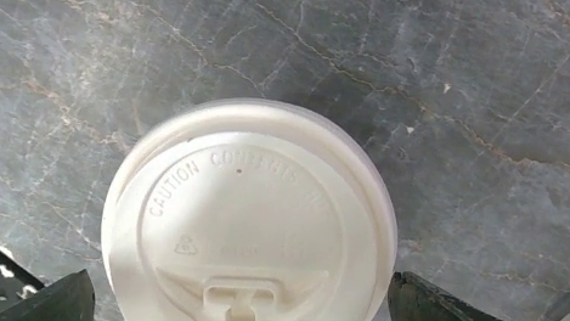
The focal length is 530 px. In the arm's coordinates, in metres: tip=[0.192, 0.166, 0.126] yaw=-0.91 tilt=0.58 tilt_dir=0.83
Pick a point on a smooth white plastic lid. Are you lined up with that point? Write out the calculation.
Smooth white plastic lid: at (249, 235)
Where the gripper would land: (240, 281)
Offset right in the image ~ 0.002 m
Offset up in the image ~ 0.015 m
Image right, in the arm's axes = (cos(yaw), sin(yaw)) = (cos(-0.91), sin(-0.91)) = (0.614, -0.790)
Image up, in the arm's axes = (-sin(yaw), cos(yaw)) = (0.790, 0.614)
Move = offset right * image right + offset up * image up = 0.002 * (0.614, -0.790) + 0.015 * (0.790, 0.614) = (0.013, 0.008) m
Target = tip + move = (0.192, 0.166) + (0.013, 0.008) = (0.205, 0.174) m
Distance to move = sqrt(0.013**2 + 0.008**2) = 0.015 m
Lined up (within 0.02 m)? 0.015 < 0.02, so yes
